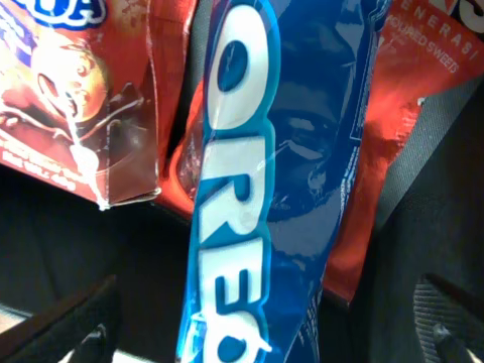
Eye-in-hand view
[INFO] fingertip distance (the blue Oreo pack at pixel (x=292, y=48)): 68 millimeters
